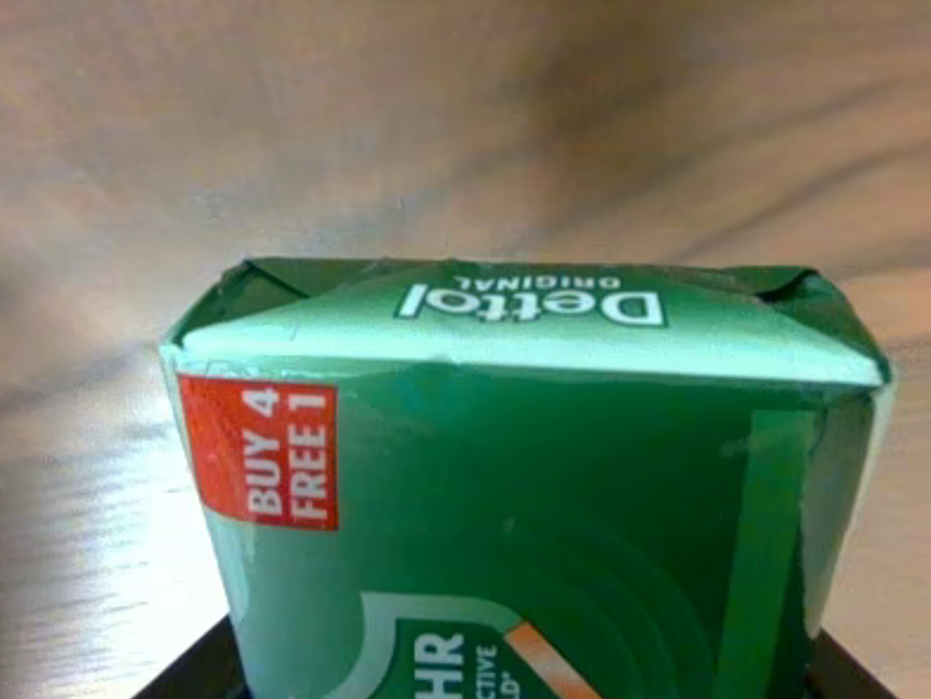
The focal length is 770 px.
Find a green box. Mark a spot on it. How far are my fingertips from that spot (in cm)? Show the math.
Where the fingertips would meet: at (519, 629), depth ~ 9.5 cm
Green box: at (531, 456), depth ~ 5.4 cm
Forward = object depth - fingertip depth = 5.4 - 9.5 = -4.1 cm
Right of the fingertips ~ 0.1 cm
Down from the fingertips ~ -2.7 cm
Distance = sqrt(forward**2 + right**2 + down**2) = sqrt((-4.1)**2 + 0.1**2 + (-2.7)**2) = 4.9 cm
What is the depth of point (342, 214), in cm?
16.2
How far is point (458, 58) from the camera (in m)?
0.152
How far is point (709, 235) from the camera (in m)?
0.166
